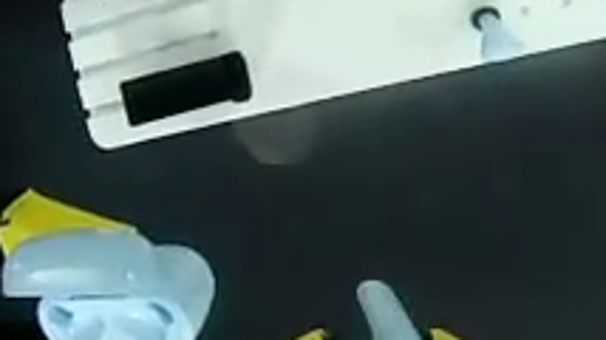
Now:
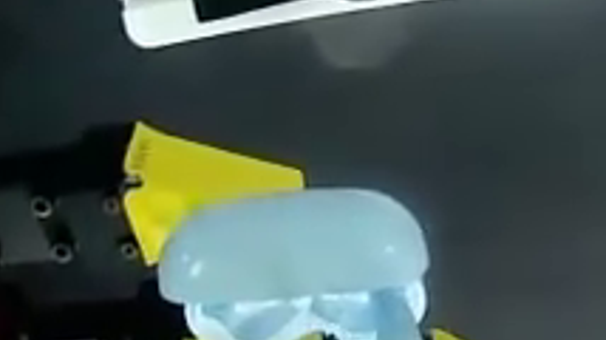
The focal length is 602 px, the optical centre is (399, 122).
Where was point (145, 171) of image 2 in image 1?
[15, 216]
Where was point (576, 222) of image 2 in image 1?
[509, 300]
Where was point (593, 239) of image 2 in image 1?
[531, 317]
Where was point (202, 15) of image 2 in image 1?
[133, 121]
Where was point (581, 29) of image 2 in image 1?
[481, 113]
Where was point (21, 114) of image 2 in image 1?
hidden
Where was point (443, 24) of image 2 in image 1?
[347, 119]
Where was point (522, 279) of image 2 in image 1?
out of view
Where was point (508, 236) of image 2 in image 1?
[440, 315]
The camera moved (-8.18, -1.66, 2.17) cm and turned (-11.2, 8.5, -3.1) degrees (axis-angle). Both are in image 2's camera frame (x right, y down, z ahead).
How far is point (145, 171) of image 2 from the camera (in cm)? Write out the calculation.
Same point in image 1: (15, 216)
Lens distortion: too large to triangulate
Depth by eye ≈ 10.8 cm
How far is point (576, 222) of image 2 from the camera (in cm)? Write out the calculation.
Same point in image 1: (509, 300)
Lens distortion: too large to triangulate
Depth by eye ≈ 29.1 cm
